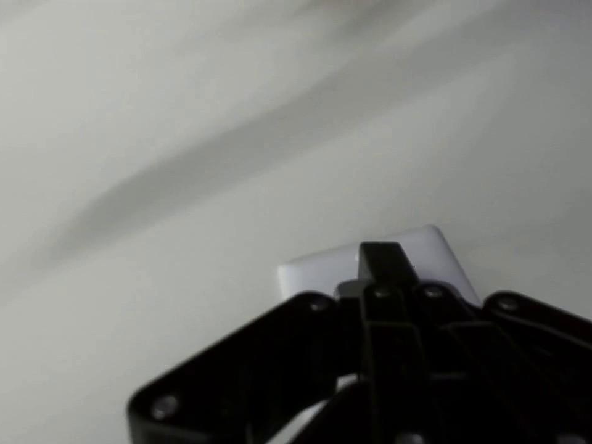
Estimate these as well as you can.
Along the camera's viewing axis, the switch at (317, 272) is 18.7 centimetres out.
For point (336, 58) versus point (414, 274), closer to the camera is point (414, 274).
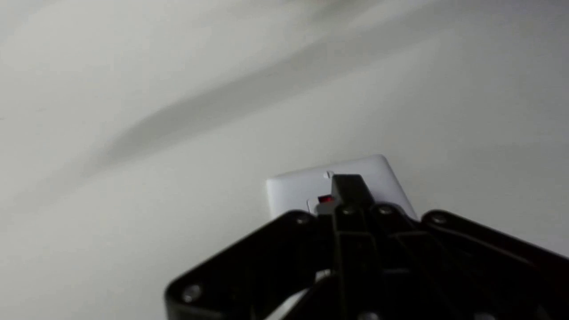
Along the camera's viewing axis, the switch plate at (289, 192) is 18.0 centimetres out.
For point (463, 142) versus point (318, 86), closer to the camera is point (463, 142).
